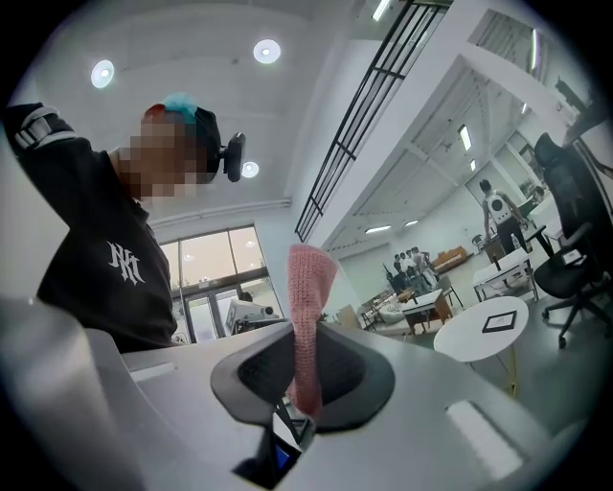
Prompt: Has point <411, 190> got more than 17 ft of space between it and the camera? Yes or no?
Response: no

Prompt: Which is at less depth: point <416, 328> or point <388, 213>?
Response: point <416, 328>

Prompt: Point <228, 283> is how far from the camera? Roughly is fine.
Response: about 13 ft

